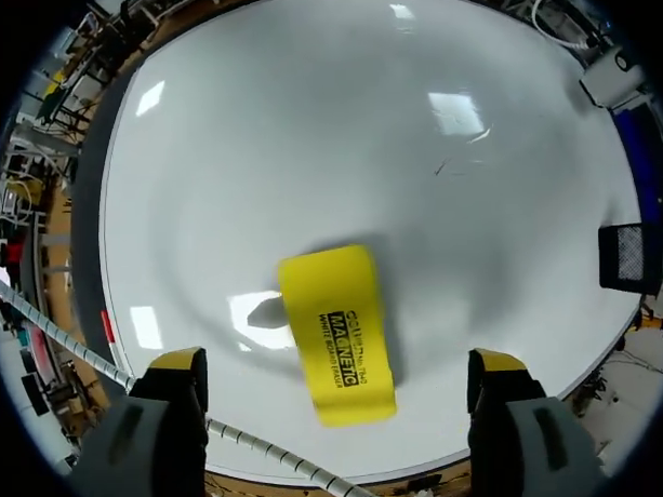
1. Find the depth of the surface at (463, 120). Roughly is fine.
approximately 5 inches
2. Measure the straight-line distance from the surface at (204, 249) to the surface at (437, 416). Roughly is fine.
approximately 9 inches
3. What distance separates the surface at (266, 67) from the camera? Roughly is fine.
approximately 6 inches
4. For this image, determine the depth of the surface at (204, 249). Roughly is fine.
approximately 6 inches
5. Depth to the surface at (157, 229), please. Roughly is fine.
approximately 6 inches
